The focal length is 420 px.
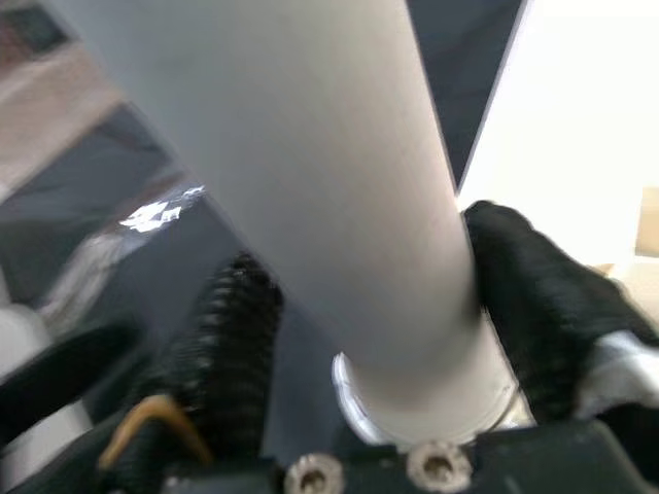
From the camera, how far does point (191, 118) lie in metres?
0.06

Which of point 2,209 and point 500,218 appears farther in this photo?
point 2,209

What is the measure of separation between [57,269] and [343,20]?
0.26 meters

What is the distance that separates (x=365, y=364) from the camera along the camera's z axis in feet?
0.29

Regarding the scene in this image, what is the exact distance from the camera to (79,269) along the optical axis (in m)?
0.24

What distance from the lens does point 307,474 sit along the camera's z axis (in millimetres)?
57

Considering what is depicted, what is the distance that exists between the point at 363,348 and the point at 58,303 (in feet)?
0.70

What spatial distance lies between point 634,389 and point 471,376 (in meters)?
0.04

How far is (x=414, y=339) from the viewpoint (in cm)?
7.9

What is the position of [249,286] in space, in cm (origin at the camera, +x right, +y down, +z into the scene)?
(-1.5, 0.8, 7.8)

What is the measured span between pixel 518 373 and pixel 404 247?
0.03m

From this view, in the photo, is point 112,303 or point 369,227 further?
point 112,303

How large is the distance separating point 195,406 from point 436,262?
4.4 centimetres

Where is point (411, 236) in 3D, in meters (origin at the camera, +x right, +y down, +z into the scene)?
(0.012, -0.001, 0.064)

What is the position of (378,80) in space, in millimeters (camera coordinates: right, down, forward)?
(7, -22, 58)

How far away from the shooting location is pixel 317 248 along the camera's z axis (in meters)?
0.06

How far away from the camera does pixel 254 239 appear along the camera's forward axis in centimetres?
6.4

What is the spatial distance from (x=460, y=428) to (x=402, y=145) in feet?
0.24

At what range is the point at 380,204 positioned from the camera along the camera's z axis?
6.0 cm

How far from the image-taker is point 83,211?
11.03 inches

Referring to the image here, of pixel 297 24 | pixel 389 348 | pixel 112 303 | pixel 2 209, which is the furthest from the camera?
pixel 2 209

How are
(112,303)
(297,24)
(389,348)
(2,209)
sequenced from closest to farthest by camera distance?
(297,24) < (389,348) < (112,303) < (2,209)

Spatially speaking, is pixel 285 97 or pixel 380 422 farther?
pixel 380 422
